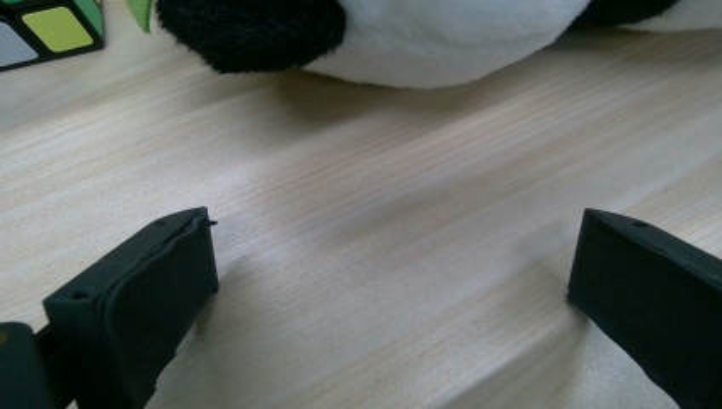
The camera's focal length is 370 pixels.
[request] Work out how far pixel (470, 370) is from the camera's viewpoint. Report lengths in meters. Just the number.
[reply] 0.088
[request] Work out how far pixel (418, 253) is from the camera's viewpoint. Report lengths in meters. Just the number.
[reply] 0.101
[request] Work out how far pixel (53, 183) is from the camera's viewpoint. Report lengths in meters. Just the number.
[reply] 0.111
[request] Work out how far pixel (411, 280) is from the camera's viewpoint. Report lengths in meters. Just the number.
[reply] 0.098
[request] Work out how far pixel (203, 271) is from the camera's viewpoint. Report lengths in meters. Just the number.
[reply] 0.080
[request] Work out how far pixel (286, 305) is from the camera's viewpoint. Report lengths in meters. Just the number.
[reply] 0.095
